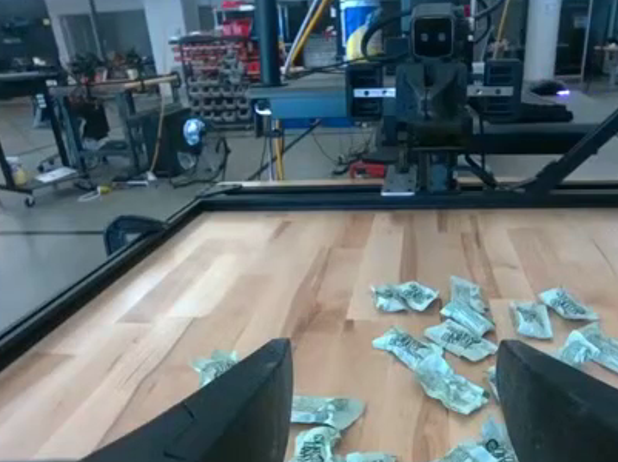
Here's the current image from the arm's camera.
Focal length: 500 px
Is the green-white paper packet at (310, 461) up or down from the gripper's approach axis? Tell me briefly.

Shift down.

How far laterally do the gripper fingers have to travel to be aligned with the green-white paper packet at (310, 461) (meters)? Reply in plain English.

For the green-white paper packet at (310, 461): 0.033 metres to the left.

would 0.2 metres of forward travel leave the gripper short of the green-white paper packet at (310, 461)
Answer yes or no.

no

